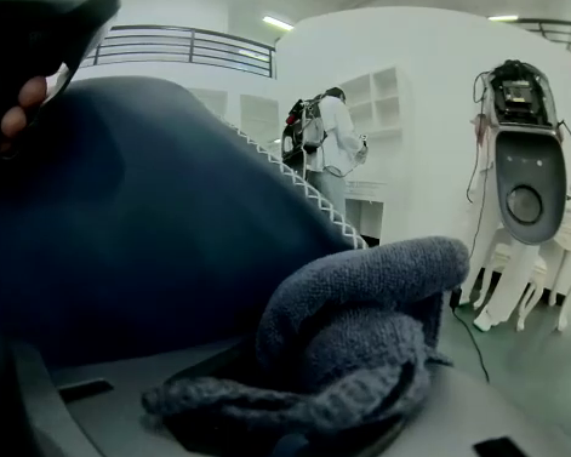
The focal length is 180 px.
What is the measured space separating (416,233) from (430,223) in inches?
7.11

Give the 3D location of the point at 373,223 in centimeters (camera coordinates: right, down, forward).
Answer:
(104.1, -6.9, 203.7)

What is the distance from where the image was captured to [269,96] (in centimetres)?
309.0

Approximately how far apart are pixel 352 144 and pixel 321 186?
37.6 cm

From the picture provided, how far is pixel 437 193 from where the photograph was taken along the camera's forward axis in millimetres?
1385

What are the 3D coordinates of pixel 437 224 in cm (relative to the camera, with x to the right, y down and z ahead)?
(142.9, -6.1, 144.2)

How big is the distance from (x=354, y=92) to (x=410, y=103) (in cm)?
70.1

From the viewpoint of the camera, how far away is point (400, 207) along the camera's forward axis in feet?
5.003

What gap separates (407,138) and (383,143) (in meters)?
0.298

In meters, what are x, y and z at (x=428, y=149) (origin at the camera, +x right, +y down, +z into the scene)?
(1.275, -0.737, 1.350)

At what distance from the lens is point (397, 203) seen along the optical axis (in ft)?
4.795

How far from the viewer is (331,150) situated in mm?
1176

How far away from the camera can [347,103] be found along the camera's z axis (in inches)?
75.27

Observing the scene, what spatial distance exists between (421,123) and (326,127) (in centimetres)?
101.7

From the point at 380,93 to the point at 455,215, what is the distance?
55.46 inches

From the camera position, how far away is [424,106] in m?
1.262

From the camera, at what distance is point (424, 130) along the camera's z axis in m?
1.326

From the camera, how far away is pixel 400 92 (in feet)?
4.395
